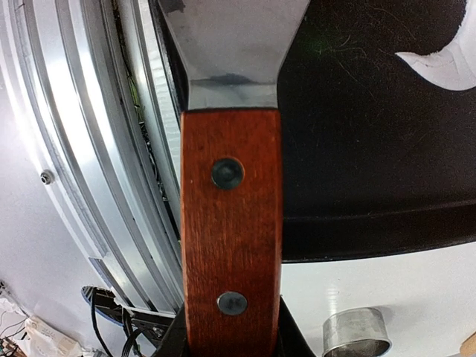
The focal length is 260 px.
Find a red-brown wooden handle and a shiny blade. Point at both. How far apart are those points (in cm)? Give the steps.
Red-brown wooden handle: at (232, 238), depth ≈ 5.7 cm
Shiny blade: at (240, 72), depth ≈ 6.1 cm
Difference in the image plane ≈ 4.0 cm
Depth difference = 6.1 - 5.7 = 0.4 cm
Total distance = sqrt(difference in the image plane^2 + depth difference^2) = sqrt(4.0^2 + 0.4^2) = 4.0 cm
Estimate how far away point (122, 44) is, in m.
0.125
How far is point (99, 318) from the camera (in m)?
0.299
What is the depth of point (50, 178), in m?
0.158
